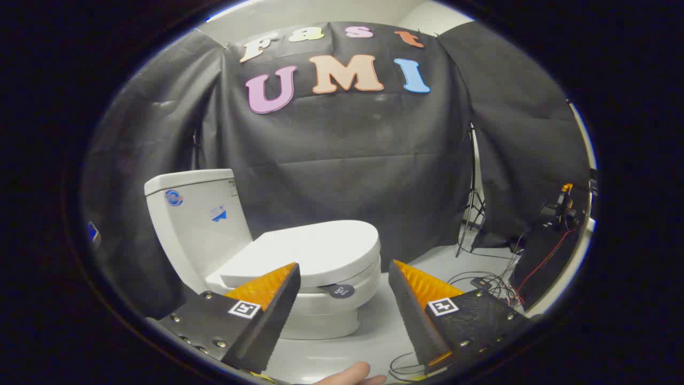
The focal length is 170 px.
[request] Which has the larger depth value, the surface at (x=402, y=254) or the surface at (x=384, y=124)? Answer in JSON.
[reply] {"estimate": "surface at (x=402, y=254)"}
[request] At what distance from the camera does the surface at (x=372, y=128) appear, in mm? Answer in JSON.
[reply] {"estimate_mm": 766}
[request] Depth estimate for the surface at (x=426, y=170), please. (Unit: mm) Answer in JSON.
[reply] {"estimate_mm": 791}
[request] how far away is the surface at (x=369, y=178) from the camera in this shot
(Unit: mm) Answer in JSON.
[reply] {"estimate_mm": 802}
